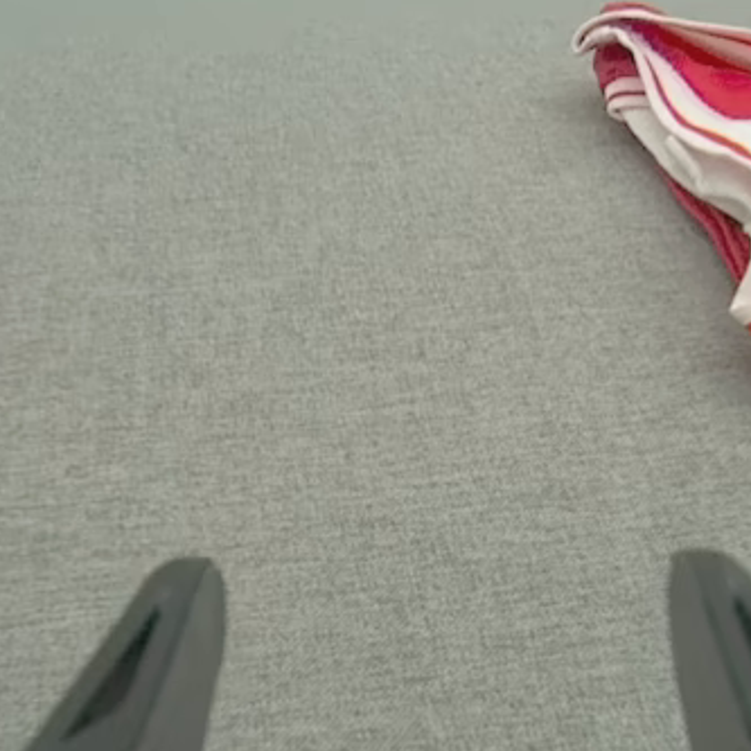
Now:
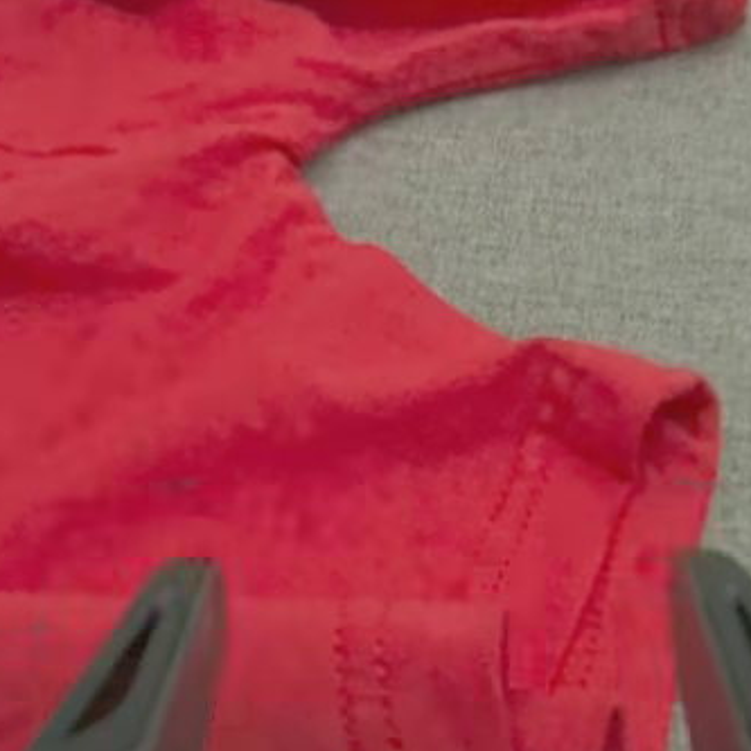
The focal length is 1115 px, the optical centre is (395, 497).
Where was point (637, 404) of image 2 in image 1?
out of view
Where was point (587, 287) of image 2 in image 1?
out of view
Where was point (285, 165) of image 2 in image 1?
out of view
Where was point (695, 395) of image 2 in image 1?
out of view
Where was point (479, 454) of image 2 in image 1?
out of view
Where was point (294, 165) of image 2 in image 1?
out of view
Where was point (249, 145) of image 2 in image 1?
out of view
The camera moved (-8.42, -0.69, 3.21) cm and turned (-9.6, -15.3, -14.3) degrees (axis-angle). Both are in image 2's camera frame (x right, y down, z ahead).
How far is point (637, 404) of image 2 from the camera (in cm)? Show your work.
Same point in image 1: out of view, so can't triangulate
Estimated depth ≈ 15.3 cm
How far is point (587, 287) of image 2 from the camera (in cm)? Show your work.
Same point in image 1: out of view, so can't triangulate
Estimated depth ≈ 19.0 cm
